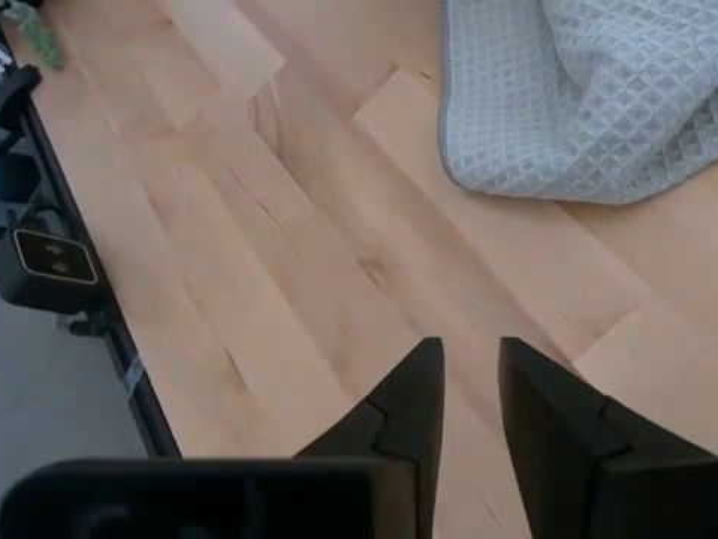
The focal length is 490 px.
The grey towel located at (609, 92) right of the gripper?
Yes.
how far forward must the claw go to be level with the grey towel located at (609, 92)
11.5 centimeters.
